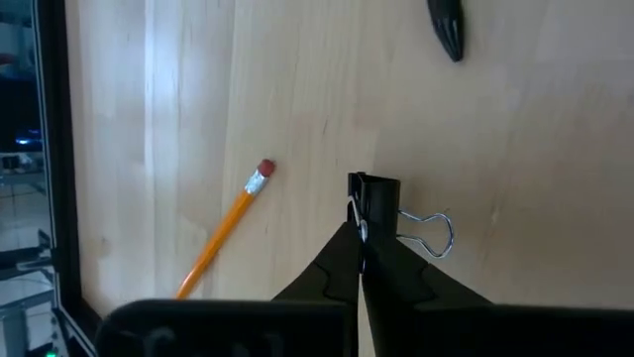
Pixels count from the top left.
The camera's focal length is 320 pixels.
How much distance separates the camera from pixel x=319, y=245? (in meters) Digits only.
0.150

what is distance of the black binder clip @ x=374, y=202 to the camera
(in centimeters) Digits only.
10.8

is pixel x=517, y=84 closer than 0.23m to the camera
Yes

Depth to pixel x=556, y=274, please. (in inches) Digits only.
3.9

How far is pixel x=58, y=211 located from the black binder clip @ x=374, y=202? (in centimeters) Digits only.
37.7

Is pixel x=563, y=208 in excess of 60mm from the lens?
Yes

